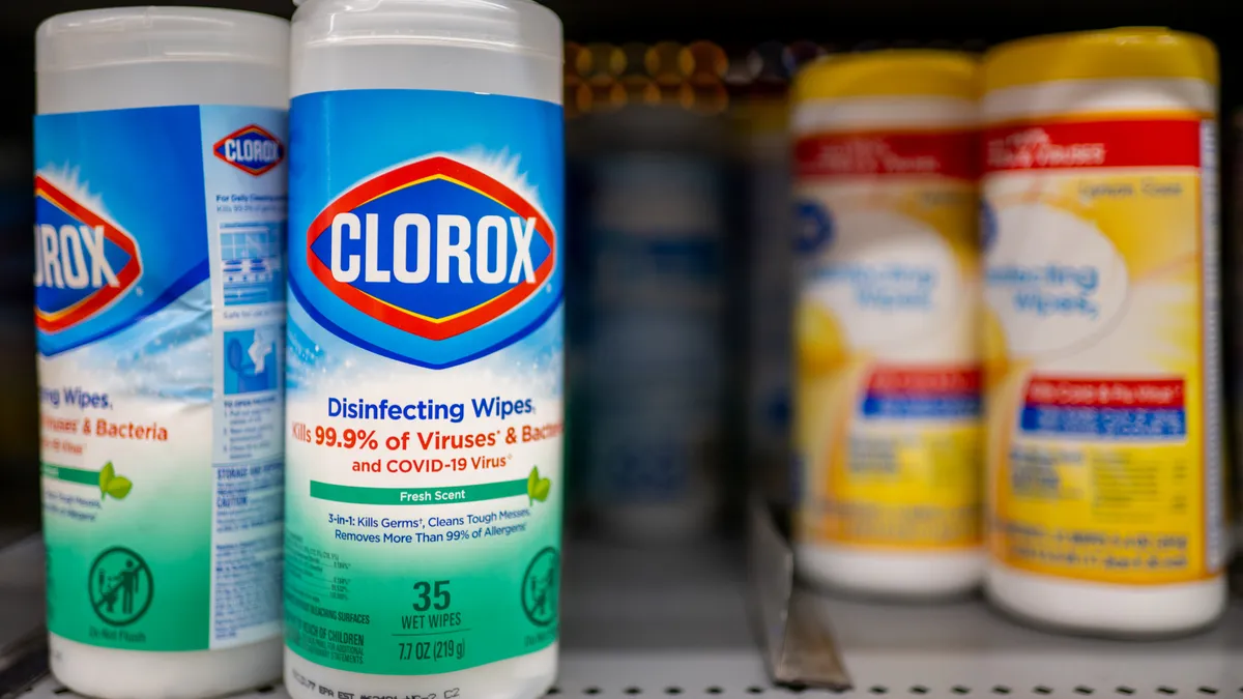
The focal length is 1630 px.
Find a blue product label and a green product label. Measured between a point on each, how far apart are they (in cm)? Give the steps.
Blue product label: pixel (424, 379), depth ≈ 46.7 cm
Green product label: pixel (162, 375), depth ≈ 48.6 cm
Difference across the image ≈ 8.0 cm
Depth difference = 48.6 − 46.7 = 1.9 cm
Distance = √(difference across the image² + depth difference²) = √(8.0² + 1.9²) = 8.2 cm
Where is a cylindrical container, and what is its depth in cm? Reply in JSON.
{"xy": [1105, 332], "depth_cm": 55.3}
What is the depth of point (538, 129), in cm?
47.9
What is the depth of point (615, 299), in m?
0.720
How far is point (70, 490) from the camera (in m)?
0.498
